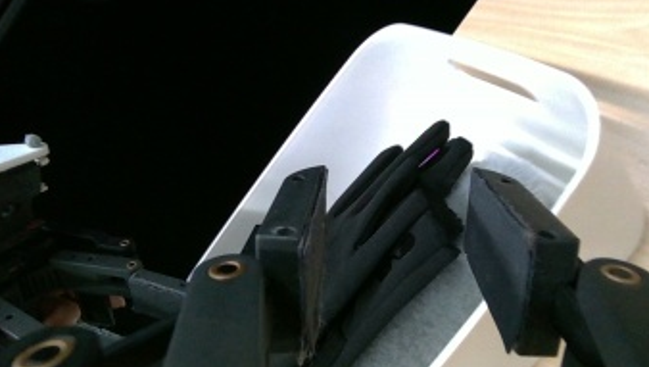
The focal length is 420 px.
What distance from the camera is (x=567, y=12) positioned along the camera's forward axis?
28.9 centimetres

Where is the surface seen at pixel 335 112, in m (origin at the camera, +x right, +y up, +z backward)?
(0.008, 0.053, -0.307)

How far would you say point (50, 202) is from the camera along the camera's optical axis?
0.860m

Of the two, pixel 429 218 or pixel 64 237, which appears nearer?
pixel 429 218

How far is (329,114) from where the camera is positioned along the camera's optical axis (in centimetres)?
30.7

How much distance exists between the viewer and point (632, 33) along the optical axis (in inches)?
9.59

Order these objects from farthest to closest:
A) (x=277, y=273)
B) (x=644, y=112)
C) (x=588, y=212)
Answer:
1. (x=644, y=112)
2. (x=588, y=212)
3. (x=277, y=273)

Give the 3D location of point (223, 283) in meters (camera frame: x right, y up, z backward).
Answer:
(-0.015, -0.015, -0.067)

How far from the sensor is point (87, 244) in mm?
250

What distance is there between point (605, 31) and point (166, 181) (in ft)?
2.820

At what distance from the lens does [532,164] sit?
0.842 feet

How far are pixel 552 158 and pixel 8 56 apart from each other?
84.4 centimetres

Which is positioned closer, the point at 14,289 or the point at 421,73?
the point at 14,289

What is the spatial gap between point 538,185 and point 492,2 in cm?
19.7

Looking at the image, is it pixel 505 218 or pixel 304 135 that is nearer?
pixel 505 218

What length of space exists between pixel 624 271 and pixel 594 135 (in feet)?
0.293

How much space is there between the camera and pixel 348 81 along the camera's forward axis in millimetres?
300

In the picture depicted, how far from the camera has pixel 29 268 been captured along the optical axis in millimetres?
234

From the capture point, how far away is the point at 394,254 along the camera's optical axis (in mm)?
192

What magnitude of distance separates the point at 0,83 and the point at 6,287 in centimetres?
67.9

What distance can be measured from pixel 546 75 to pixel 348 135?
0.171 meters

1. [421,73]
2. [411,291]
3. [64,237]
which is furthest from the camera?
[421,73]

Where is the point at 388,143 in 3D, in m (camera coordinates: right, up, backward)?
(0.052, 0.032, -0.331)
